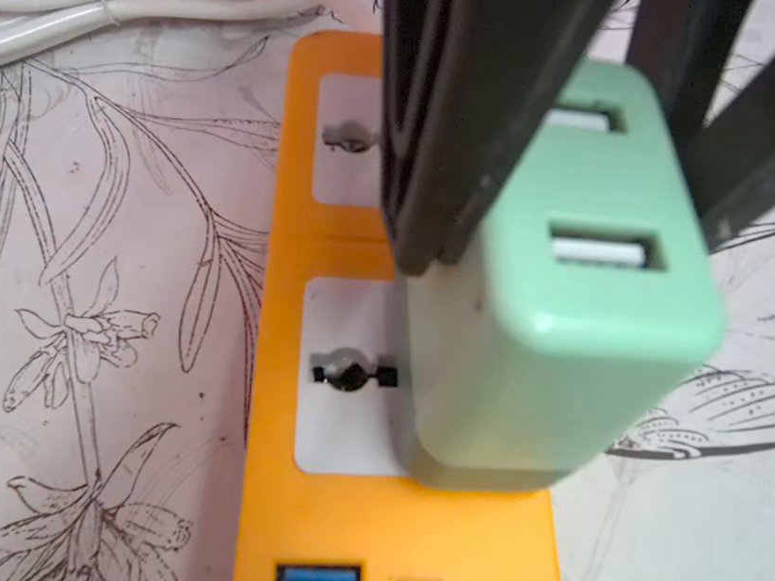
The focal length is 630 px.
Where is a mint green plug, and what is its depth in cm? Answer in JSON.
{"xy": [573, 318], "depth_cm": 6.1}
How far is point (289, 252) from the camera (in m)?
0.114
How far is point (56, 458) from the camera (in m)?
0.142
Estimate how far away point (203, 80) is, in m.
0.219
